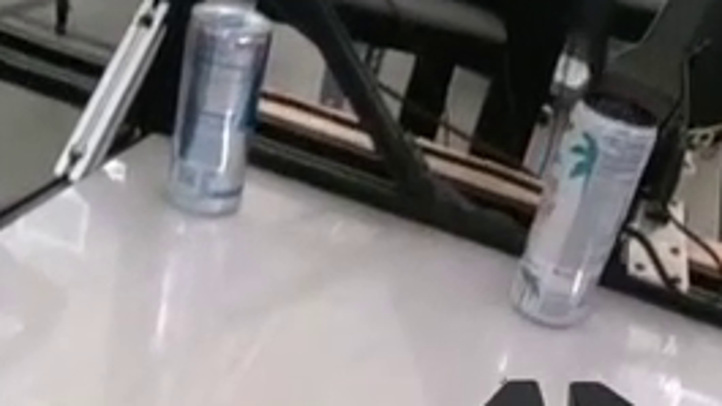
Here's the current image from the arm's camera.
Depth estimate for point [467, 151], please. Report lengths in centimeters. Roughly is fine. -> About 89 centimeters.
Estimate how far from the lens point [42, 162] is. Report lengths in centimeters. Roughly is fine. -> Around 66 centimeters.
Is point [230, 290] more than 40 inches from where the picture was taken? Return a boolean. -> false
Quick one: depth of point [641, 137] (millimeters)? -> 553 millimeters.
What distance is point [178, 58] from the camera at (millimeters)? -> It's 712 millimeters away.
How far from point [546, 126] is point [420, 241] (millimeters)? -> Just about 496 millimeters.
